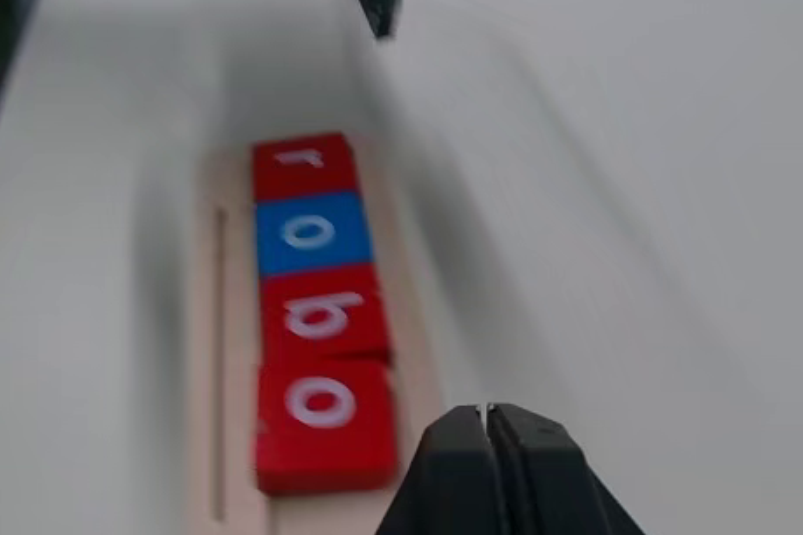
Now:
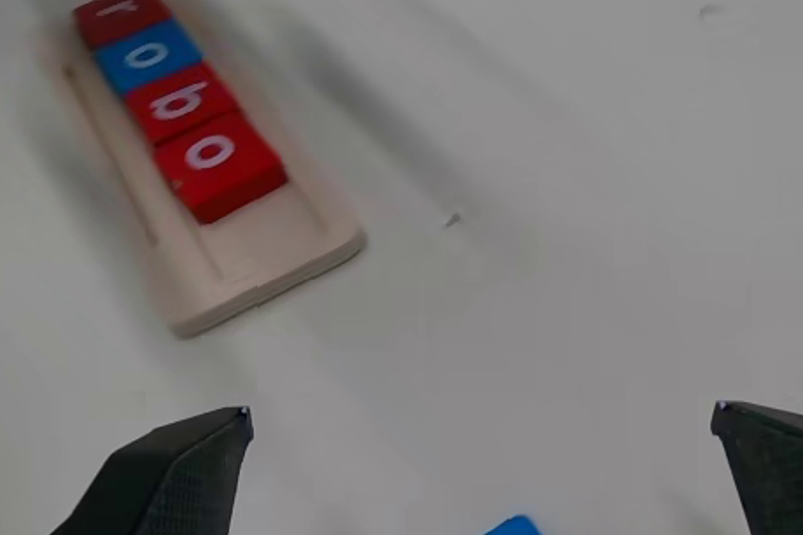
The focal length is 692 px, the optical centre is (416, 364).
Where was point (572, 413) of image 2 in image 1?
out of view
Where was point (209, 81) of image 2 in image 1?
[366, 296]
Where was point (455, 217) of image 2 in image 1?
hidden
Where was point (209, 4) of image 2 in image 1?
[400, 175]
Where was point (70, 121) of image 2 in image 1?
[201, 277]
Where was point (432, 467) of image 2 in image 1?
out of view
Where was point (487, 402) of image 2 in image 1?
out of view
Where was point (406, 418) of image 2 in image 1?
out of view
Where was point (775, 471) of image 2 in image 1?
on the gripper
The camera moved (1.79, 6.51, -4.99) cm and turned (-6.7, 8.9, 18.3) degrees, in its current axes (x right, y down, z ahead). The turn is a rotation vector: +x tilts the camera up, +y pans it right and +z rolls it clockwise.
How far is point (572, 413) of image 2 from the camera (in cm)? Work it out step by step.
Match in image 1: out of view, so can't triangulate
Depth by eye ~ 17.9 cm
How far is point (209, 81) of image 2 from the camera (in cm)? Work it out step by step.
Match in image 1: (366, 296)
Lens distortion: small
With the camera's turn undone = (366, 296) rotated by (6.7, -8.9, -18.3) degrees = (223, 249)
Disparity in y = 249 - 81 = 168 px
Pixels from centre = 249 - 364 = -115 px
Depth = (focal length * move down - pixels from centre * move ahead) / disparity = (692 * 6.51 - (-115) * (-4.99)) / 168 = (4504.92 - 573.85) / 168 = 3931.07 / 168 = 23.4 cm
